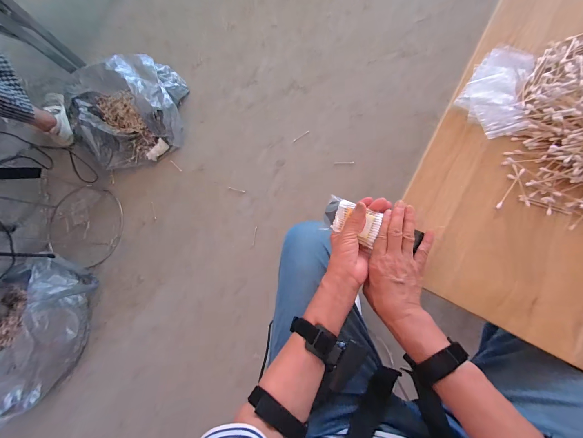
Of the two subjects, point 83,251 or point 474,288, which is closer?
point 474,288

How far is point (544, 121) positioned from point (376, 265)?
34.4 cm

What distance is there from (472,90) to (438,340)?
1.281 feet

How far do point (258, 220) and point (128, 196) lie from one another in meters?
0.559

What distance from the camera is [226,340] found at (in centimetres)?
94.9

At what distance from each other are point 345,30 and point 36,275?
1.422 metres

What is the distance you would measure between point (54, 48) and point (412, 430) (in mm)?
1594

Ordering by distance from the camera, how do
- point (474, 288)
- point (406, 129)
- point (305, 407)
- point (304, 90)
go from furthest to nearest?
point (304, 90)
point (406, 129)
point (474, 288)
point (305, 407)

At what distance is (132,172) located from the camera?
40.71 inches

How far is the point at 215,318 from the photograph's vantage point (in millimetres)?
957

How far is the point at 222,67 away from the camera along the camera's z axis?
3.410 ft

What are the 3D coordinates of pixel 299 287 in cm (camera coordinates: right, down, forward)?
(1.3, 12.1, 43.7)

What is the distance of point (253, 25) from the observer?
1.043 metres

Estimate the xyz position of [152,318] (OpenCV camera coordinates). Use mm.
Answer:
(-538, 385, 960)

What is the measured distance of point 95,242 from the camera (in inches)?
40.28

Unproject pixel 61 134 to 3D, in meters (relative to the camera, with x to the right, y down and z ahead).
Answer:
(-0.941, -0.347, 1.019)

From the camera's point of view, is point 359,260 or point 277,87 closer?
point 359,260

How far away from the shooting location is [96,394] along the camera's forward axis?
967mm

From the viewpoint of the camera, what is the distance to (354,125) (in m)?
0.937

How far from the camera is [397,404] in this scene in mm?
364

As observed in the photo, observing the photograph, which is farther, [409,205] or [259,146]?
[259,146]

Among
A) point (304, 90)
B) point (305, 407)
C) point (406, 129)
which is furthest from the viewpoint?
point (304, 90)

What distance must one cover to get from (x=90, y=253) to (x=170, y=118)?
0.637 meters
